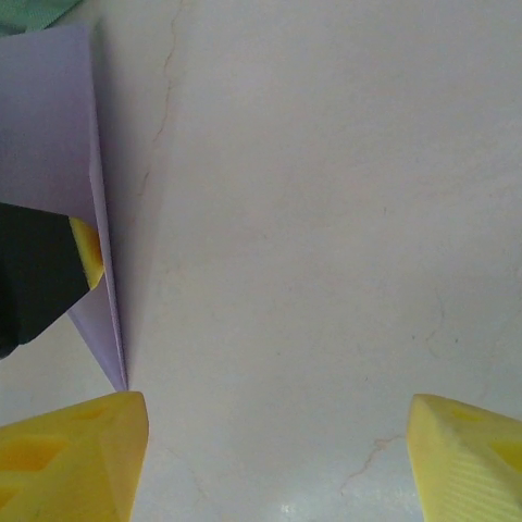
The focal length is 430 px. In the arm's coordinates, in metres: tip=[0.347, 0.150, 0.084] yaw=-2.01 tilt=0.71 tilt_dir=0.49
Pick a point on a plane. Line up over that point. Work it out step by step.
Plane: pixel (36, 121)
Going straight down, the gripper lands at: (390, 344)
Gap right in the picture ≈ -0.217 m
Gap up in the picture ≈ 0.108 m
Picture right, in the arm's axes = (cos(yaw), sin(yaw)) = (cos(-2.01), sin(-2.01)) = (-0.425, -0.905)
Picture up, in the arm's axes = (-sin(yaw), cos(yaw)) = (0.905, -0.425)
Move = gap right × picture right + gap up × picture up = -0.217 × (-0.425, -0.905) + 0.108 × (0.905, -0.425) = (0.190, 0.150) m
Target = tip + move = (0.347, 0.150) + (0.190, 0.150) = (0.537, 0.300) m
Length of the move = √(0.190² + 0.150²) = 0.242 m
Already lined up (within 0.02 m)? 0.242 ≥ 0.02, so no
